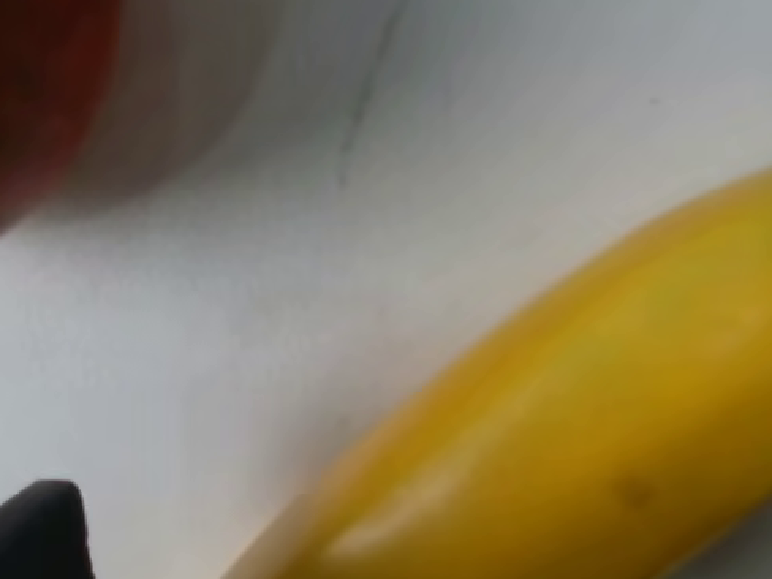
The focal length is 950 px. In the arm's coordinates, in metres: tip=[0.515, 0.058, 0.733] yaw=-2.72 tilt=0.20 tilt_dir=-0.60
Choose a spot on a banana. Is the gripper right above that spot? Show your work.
Banana: pixel (592, 446)
Going straight down, the gripper lands at: (457, 517)
Gap right in the image: about 0.015 m
Gap up in the image: about 0.015 m
Image right, in the arm's axes = (cos(yaw), sin(yaw)) = (cos(-2.72), sin(-2.72)) = (-0.912, -0.409)
Image up, in the arm's axes = (-sin(yaw), cos(yaw)) = (0.409, -0.912)
Move = gap right * image right + gap up * image up = 0.015 * (-0.912, -0.409) + 0.015 * (0.409, -0.912) = (-0.008, -0.020) m
Target = tip + move = (0.515, 0.058) + (-0.008, -0.020) = (0.507, 0.038) m
Length of the move = sqrt((-0.008)^2 + (-0.020)^2) = 0.022 m
Lined up (within 0.02 m)? 0.022 >= 0.02, so no
